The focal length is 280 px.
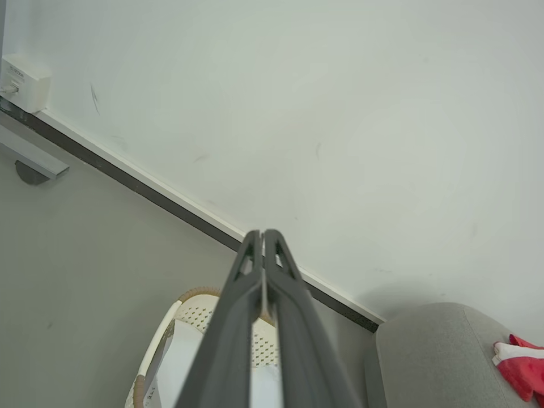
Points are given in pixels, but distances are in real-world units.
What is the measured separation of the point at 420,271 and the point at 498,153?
337mm

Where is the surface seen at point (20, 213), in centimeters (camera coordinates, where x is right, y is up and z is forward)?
(-48.8, -1.8, 49.0)

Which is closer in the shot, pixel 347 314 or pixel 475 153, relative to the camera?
pixel 475 153

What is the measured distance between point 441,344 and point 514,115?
0.47m

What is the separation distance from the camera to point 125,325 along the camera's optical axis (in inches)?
18.71

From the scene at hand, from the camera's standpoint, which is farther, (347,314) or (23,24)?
(347,314)

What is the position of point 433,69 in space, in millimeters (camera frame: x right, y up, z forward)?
(285, 237, 502)

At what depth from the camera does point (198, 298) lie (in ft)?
1.49

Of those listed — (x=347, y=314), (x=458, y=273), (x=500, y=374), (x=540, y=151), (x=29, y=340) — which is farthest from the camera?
(x=347, y=314)

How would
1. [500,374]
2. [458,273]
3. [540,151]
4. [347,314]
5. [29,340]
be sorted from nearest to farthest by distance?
[29,340]
[500,374]
[540,151]
[458,273]
[347,314]

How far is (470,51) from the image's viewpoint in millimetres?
481

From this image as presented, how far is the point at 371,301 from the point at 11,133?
98.4 cm

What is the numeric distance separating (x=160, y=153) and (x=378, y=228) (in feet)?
1.82

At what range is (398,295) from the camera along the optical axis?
80.1cm

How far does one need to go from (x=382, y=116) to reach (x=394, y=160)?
99 millimetres

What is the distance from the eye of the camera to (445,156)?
1.902 ft

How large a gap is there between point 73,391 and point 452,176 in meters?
0.79

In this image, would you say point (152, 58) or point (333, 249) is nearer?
point (152, 58)

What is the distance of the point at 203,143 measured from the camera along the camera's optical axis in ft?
2.03

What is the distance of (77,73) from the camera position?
563 millimetres

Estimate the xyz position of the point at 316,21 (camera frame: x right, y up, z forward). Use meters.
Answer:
(0.075, 0.312, 0.482)

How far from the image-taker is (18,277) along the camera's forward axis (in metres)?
0.42

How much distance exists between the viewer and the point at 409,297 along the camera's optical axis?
80.0 centimetres
